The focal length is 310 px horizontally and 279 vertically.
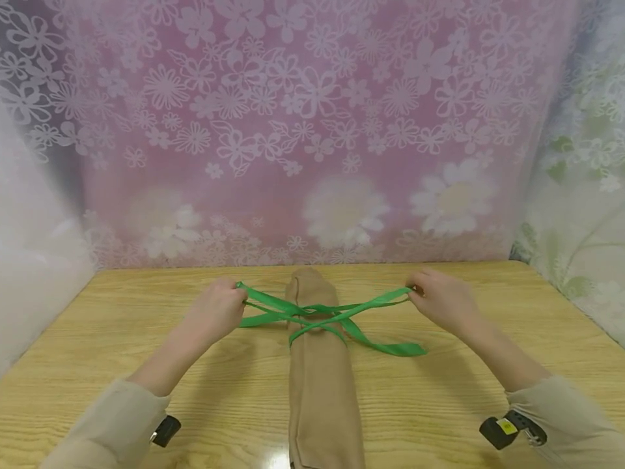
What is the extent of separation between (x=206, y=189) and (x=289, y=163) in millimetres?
174

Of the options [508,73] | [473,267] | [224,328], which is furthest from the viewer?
[473,267]

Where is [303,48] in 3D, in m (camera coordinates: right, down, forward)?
(-0.014, -0.325, 0.493)

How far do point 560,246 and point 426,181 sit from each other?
12.47 inches

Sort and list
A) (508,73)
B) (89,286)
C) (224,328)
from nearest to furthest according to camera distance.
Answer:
(224,328) < (508,73) < (89,286)

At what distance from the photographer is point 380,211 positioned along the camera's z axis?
0.660m

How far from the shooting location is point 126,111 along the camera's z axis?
20.20 inches

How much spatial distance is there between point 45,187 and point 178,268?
11.65 inches

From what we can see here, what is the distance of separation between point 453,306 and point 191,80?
53.4cm

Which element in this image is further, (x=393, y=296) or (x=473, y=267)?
(x=473, y=267)

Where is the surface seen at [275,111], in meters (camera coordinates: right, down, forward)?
(-0.063, -0.235, 0.538)

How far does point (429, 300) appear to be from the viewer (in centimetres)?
41.1

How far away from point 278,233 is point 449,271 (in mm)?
393

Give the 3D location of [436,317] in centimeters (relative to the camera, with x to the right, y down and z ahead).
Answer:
(15.6, 11.6, 39.7)

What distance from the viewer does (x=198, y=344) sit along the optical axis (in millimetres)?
351

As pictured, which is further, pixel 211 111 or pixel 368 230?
pixel 368 230

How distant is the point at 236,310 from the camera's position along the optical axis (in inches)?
15.95

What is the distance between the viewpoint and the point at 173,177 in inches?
23.18

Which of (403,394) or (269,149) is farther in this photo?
(269,149)

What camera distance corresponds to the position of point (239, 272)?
0.699 meters

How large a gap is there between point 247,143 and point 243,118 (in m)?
0.047

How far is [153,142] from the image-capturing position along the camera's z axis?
54.6 centimetres

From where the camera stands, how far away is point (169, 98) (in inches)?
20.03
